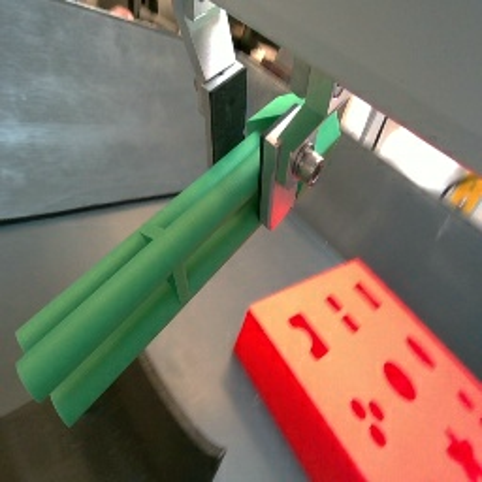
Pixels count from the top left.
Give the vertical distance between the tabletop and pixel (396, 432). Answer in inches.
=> Approx. 2.0 inches
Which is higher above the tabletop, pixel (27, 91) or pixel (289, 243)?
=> Pixel (27, 91)
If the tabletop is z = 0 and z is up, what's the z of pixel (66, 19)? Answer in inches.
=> Approx. 5.3 inches
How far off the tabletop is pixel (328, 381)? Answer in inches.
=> Approx. 2.0 inches
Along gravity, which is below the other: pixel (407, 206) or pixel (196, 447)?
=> Pixel (196, 447)
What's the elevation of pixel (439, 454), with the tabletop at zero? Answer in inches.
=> Approx. 2.0 inches
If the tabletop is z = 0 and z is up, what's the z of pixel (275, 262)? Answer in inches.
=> Approx. 0.0 inches
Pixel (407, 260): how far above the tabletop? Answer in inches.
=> Approx. 2.4 inches
